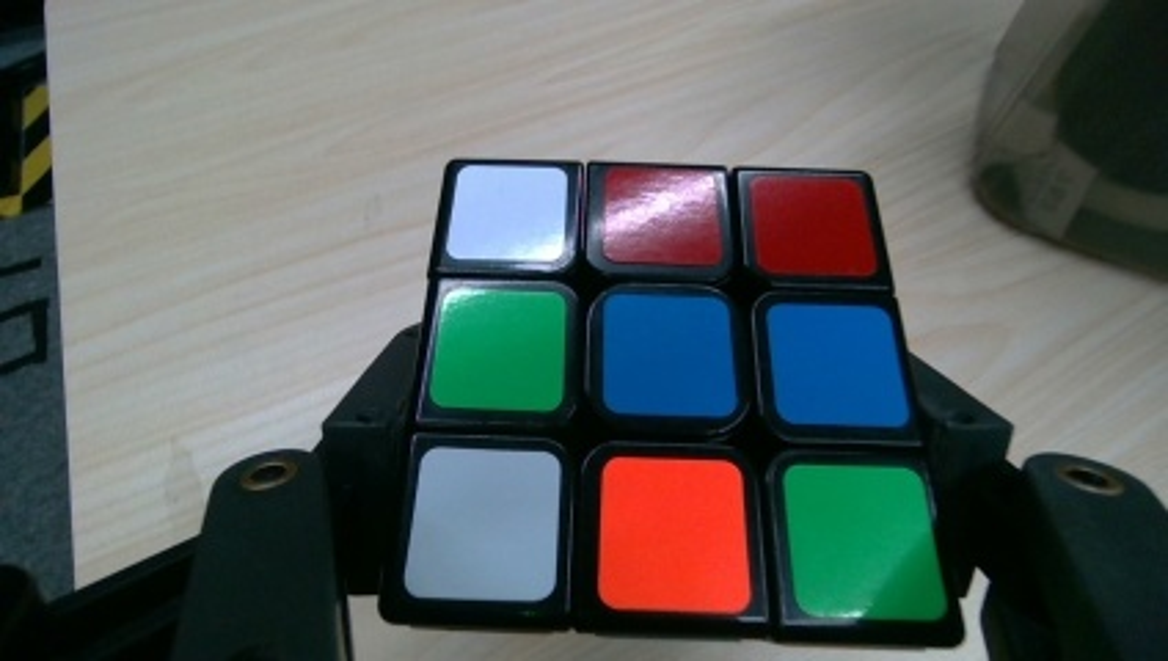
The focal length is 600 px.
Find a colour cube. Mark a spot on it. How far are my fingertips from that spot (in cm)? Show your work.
Where the fingertips would meet: at (634, 370), depth ≈ 11.4 cm
Colour cube: at (662, 461), depth ≈ 7.0 cm
Forward = object depth − fingertip depth = 7.0 − 11.4 = -4.4 cm
Right of the fingertips ≈ 0.0 cm
Down from the fingertips ≈ 0.8 cm
Distance = √(forward² + right² + down²) = √((-4.4)² + 0.0² + 0.8²) = 4.5 cm
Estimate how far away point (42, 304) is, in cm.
96.8
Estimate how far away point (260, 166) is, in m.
0.245
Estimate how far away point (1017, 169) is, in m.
0.219
